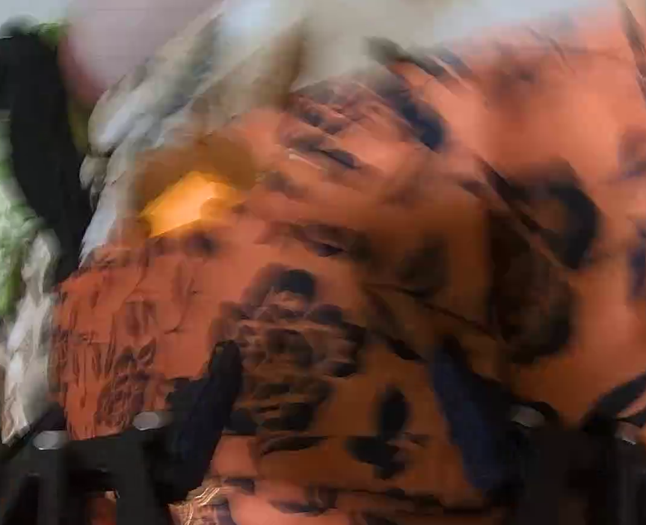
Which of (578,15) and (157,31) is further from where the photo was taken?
(157,31)

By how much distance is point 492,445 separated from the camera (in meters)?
0.07

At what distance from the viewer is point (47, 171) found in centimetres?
39.2

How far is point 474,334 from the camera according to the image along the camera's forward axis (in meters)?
0.12

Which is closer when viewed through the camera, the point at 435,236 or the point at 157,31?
the point at 435,236

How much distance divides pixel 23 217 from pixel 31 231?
0.099 ft

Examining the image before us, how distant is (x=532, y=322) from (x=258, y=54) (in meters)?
0.29

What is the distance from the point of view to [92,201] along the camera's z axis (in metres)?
0.41

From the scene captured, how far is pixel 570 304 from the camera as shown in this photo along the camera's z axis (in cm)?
9.9

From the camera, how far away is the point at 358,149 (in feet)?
0.58

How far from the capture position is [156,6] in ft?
1.06

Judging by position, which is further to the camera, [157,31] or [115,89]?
[115,89]

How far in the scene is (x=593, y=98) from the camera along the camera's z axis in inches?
4.12

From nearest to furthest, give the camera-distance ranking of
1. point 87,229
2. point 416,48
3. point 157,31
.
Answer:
point 416,48 < point 157,31 < point 87,229

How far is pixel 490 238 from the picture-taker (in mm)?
126

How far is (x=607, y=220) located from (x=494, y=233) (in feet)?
0.14

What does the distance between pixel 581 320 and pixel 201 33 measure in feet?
1.41

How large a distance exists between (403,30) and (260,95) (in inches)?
4.80

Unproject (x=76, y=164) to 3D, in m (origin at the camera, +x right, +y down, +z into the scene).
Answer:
(-0.335, -0.128, 0.405)

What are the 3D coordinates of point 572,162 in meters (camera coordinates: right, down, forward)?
(0.090, -0.035, 0.107)

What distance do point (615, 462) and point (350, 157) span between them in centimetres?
16.7

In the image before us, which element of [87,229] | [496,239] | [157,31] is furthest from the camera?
[87,229]

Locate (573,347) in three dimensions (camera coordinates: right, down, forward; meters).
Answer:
(0.078, 0.028, 0.094)
